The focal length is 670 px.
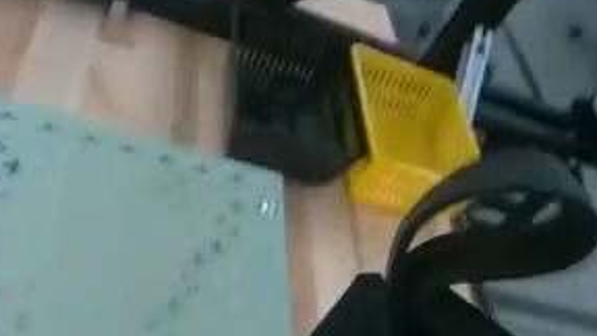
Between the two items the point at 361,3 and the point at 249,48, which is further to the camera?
the point at 361,3

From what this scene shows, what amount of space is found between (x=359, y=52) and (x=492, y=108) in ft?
0.671

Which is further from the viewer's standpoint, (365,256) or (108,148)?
(365,256)

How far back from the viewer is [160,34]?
592 millimetres

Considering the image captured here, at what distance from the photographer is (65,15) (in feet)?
1.813

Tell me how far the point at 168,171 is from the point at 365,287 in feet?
0.662

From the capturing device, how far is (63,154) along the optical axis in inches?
10.64

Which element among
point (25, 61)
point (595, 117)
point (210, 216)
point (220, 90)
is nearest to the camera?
point (210, 216)

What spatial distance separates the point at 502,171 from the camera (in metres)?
0.111

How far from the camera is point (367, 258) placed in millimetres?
511

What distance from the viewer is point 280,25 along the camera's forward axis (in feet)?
2.006

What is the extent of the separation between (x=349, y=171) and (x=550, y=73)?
112.36 inches

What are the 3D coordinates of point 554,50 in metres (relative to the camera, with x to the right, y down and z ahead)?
(1.299, -0.592, 3.338)

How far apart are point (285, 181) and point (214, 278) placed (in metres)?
0.273

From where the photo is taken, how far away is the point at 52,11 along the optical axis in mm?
550

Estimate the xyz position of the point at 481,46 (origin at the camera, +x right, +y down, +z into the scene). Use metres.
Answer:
(0.177, -0.116, 0.638)

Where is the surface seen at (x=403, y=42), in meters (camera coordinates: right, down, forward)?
(0.119, -0.140, 0.752)

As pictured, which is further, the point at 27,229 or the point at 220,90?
the point at 220,90

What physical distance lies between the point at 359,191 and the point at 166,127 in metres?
0.159

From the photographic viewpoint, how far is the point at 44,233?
0.793ft

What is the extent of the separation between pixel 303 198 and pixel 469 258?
41.8 centimetres

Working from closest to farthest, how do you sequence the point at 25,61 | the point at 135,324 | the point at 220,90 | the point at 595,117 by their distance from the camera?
1. the point at 135,324
2. the point at 25,61
3. the point at 220,90
4. the point at 595,117

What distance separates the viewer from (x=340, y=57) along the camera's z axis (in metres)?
0.621
